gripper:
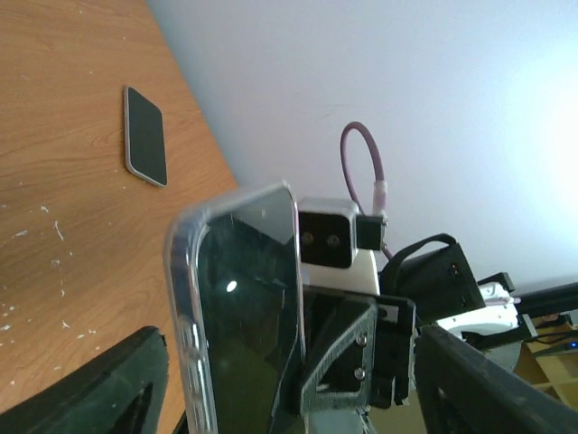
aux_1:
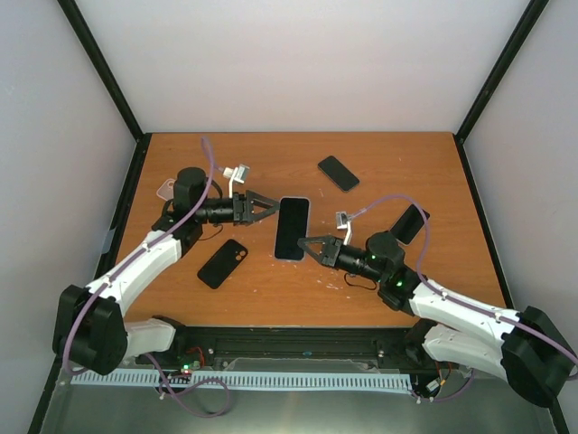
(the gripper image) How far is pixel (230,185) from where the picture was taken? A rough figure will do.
About 719 millimetres from the camera.
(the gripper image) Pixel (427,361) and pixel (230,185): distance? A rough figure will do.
Straight line: 656 millimetres.
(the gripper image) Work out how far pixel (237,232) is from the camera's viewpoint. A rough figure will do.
The depth is 115 millimetres.
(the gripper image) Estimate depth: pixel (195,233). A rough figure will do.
About 97 millimetres.
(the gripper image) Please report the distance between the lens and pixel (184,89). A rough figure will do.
678 millimetres.
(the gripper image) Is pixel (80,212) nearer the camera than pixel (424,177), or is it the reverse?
Pixel (80,212) is closest.
